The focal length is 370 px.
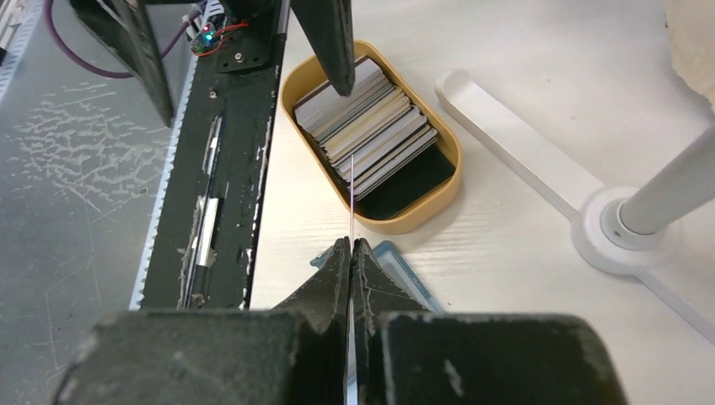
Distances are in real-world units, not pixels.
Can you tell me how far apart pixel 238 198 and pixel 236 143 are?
0.220 feet

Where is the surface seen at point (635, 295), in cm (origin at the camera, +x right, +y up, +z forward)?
(19.2, -6.3, 24.7)

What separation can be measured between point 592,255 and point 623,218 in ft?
0.13

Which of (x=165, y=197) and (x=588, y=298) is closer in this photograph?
(x=588, y=298)

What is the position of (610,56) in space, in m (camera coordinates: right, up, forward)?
(0.220, 0.127, 0.312)

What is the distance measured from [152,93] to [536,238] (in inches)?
10.47

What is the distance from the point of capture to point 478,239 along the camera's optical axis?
0.29 m

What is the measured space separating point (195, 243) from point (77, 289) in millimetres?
142

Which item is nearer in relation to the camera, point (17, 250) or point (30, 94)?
point (17, 250)

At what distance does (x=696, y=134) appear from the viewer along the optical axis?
273mm

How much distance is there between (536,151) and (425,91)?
0.12m

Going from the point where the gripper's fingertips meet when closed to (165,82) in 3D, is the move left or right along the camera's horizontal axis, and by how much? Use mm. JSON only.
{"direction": "left", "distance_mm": 71}

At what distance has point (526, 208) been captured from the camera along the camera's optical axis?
287 mm

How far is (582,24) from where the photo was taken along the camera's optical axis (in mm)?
330

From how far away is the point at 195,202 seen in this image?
0.38 m

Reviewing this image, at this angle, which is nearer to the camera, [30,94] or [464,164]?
[464,164]

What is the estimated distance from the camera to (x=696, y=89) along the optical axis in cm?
26.3

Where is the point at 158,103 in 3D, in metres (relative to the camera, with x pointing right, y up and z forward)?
(-0.075, 0.038, 0.139)

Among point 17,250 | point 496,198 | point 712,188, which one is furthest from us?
point 17,250

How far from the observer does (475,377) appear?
0.03m

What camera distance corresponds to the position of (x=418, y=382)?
0.097ft

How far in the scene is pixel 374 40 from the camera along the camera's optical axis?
391mm

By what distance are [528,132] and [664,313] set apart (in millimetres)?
154

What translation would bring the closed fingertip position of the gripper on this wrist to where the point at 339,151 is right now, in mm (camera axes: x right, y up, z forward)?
(-13, 62, 166)

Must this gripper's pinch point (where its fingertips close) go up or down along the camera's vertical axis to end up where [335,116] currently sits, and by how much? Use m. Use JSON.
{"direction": "up", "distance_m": 0.095}

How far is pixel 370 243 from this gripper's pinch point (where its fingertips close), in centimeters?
16.5

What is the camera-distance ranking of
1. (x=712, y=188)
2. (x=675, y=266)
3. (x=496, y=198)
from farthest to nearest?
1. (x=496, y=198)
2. (x=675, y=266)
3. (x=712, y=188)
